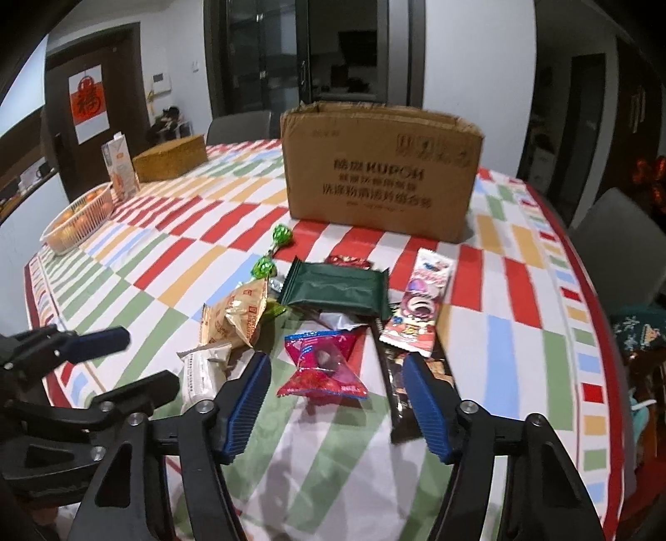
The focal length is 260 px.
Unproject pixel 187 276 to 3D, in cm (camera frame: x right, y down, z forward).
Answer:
(-18.2, -1.3, 27.7)

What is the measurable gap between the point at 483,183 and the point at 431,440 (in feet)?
1.963

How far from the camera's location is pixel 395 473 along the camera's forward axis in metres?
0.134

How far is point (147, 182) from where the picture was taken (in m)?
0.613

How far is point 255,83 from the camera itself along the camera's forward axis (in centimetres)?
137.7

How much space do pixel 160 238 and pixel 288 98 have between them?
1.626 metres

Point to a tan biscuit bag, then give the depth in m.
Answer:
(237, 315), 0.184 m

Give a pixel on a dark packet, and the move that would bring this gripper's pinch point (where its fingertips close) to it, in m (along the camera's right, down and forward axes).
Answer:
(401, 411), offset (0.042, 0.047, 0.024)

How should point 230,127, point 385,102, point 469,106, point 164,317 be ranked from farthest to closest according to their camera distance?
point 385,102
point 469,106
point 230,127
point 164,317

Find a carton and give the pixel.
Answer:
(120, 165)

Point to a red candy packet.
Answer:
[322, 369]

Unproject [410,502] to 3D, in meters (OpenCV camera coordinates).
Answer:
(0.047, 0.139, 0.118)

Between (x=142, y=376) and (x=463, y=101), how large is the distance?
1560 millimetres

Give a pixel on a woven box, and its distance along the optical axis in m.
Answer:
(170, 158), 0.535 m

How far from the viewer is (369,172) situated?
0.274 m

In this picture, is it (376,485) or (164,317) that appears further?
(164,317)

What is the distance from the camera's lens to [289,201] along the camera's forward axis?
1.092ft

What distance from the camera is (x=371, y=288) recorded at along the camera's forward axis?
21.9 centimetres

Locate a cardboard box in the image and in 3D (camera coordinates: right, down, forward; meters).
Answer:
[381,174], at (0.051, -0.128, 0.271)

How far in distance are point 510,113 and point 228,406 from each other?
1.561m

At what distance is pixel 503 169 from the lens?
1112 millimetres

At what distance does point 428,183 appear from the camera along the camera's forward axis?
26.2 centimetres

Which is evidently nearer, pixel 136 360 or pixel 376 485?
pixel 376 485
